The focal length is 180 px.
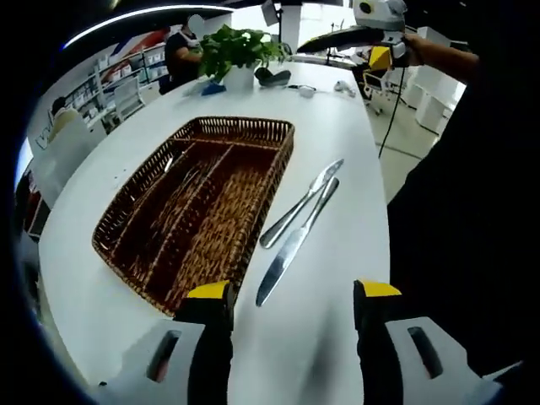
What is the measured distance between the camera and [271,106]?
494 mm

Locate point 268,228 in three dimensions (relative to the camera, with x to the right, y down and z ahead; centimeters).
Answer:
(-2.3, 2.8, 23.7)

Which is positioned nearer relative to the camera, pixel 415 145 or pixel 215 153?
pixel 215 153

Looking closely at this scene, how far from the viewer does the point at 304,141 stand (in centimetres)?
36.8

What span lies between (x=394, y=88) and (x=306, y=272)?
495.8cm

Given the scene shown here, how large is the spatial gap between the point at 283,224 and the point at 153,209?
20.4cm

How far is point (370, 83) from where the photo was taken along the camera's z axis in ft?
6.545

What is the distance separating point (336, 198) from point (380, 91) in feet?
9.073

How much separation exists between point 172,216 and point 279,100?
0.506 meters

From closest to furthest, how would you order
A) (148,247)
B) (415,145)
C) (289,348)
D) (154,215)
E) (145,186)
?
(289,348) → (148,247) → (154,215) → (145,186) → (415,145)

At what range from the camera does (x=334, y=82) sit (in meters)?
0.801

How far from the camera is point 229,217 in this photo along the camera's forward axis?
237 millimetres

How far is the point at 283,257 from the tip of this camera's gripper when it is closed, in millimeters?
90

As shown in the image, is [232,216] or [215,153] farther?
[215,153]

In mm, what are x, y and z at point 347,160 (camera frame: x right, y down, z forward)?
(122, -93, 333)

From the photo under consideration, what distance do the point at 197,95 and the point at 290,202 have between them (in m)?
0.762

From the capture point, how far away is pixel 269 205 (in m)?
0.253

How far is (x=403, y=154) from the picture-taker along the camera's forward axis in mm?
1646

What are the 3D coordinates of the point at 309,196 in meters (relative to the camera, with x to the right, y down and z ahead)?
(0.035, -0.017, 0.272)

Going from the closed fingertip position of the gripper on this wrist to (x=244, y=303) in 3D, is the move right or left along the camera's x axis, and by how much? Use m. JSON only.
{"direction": "left", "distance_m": 0.045}

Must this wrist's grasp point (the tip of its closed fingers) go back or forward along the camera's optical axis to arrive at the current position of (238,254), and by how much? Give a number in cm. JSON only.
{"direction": "forward", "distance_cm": 4.4}

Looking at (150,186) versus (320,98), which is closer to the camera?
(150,186)

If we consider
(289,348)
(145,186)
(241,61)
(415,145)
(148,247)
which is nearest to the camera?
(289,348)

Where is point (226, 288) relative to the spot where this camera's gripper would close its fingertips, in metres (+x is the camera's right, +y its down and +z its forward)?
(-0.033, -0.002, -0.030)

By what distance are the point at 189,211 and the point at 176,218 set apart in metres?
0.054

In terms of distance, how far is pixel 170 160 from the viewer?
27.8cm

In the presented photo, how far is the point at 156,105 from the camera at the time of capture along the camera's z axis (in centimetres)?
64.9
